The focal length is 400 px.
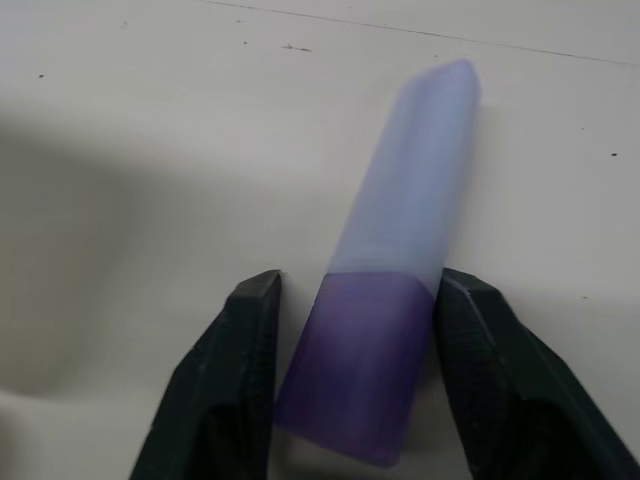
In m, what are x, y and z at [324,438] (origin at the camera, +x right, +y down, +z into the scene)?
(0.002, 0.038, 0.076)

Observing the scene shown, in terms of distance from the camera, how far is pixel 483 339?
68mm

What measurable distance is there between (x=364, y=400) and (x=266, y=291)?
2.9 centimetres

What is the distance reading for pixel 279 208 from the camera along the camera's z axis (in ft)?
0.366

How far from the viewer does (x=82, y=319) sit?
0.316 feet

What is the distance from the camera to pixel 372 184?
0.103m

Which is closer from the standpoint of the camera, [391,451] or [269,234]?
[391,451]

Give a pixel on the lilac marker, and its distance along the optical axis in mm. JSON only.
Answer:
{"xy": [384, 300], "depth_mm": 82}

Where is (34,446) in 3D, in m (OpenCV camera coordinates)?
(-0.059, 0.043, 0.082)

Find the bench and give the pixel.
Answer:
[150, 120]

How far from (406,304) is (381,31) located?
11.8 cm

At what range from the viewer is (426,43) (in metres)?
0.148

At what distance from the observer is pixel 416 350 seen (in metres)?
0.082

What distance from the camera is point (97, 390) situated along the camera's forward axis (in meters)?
0.088

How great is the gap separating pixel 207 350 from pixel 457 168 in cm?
7.5

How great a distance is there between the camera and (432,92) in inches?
4.41

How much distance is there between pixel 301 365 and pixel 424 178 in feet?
0.173
